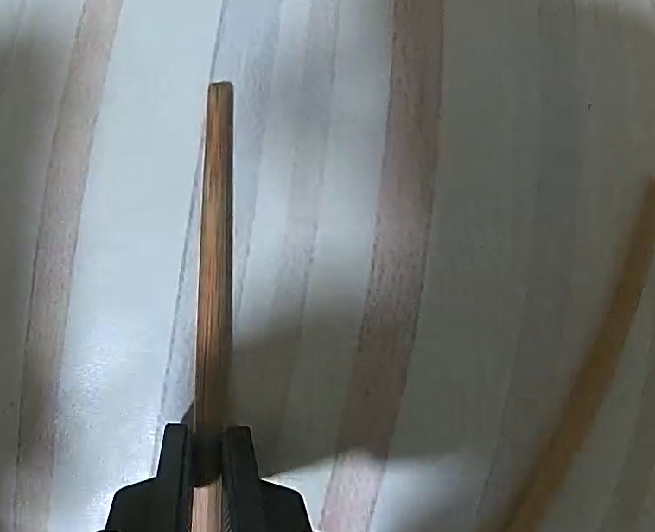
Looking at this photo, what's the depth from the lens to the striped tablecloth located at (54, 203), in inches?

4.3 inches

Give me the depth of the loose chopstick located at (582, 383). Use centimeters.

11.2 centimeters

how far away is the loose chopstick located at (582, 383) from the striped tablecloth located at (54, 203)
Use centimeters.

12.8 centimeters

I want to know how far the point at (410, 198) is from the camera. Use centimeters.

11.0 centimeters

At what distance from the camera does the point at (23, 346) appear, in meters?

0.110 meters

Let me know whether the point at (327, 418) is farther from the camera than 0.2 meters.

no

